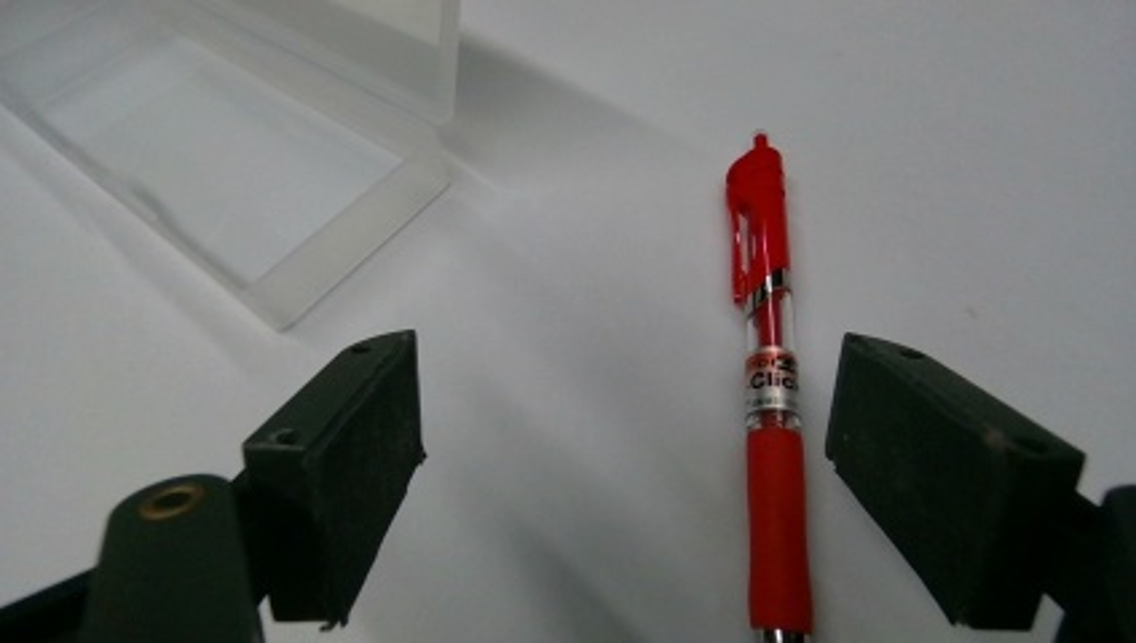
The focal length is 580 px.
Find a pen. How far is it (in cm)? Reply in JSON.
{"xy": [778, 590], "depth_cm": 11.0}
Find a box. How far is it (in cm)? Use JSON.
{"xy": [247, 113], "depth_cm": 21.1}
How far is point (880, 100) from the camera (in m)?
0.187
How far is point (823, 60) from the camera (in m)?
0.200
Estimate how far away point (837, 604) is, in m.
0.114
